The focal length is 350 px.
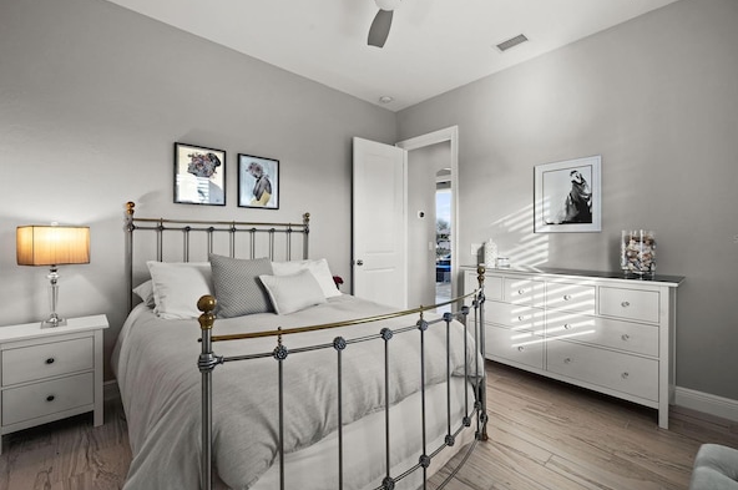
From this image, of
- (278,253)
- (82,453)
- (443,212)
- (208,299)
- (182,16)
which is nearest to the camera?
(208,299)

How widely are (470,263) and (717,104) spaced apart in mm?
2291

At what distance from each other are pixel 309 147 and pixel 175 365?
2.80m

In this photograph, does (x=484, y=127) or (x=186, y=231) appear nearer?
(x=186, y=231)

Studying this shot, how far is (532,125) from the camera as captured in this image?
10.7 feet

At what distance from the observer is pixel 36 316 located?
2.38 metres

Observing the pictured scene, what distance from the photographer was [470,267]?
340 centimetres

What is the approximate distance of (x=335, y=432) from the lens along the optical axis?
1397 millimetres

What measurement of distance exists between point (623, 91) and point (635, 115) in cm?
22

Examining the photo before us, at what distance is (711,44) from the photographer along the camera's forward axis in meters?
2.32

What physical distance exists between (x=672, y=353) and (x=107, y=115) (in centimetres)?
435

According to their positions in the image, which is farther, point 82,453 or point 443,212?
point 443,212

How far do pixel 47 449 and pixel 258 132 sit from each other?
274 centimetres

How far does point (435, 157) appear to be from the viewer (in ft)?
17.3

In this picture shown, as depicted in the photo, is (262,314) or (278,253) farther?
(278,253)

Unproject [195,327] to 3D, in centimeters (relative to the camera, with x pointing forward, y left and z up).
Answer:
(194, 95, -45)

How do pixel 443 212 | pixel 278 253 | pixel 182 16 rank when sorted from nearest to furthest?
1. pixel 182 16
2. pixel 278 253
3. pixel 443 212

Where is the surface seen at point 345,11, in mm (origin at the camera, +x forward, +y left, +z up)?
(2626, 173, 1786)

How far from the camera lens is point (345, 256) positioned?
4.04m

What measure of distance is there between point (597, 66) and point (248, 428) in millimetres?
3566

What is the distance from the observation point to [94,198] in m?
2.56

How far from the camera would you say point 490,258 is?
11.4 feet

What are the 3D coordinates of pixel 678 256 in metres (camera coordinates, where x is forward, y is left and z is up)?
(2.48, -2.28, -0.08)
